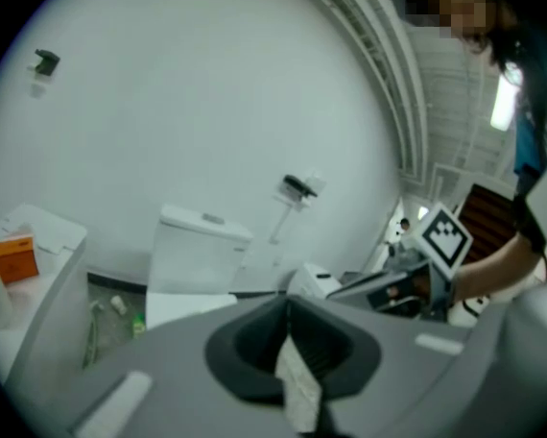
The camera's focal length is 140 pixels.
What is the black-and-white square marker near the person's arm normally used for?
Visual position tracking
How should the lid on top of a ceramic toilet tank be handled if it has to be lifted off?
Gently, with both hands
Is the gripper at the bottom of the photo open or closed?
The gripper looks closed or nearly closed.
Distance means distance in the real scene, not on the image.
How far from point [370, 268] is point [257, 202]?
3.66m
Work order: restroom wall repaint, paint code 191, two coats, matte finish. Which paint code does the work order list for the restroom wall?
The work order lists paint code 191.
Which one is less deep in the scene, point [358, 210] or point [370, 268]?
point [358, 210]
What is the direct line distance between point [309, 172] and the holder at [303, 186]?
0.19m
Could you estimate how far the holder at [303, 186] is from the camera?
0.96m
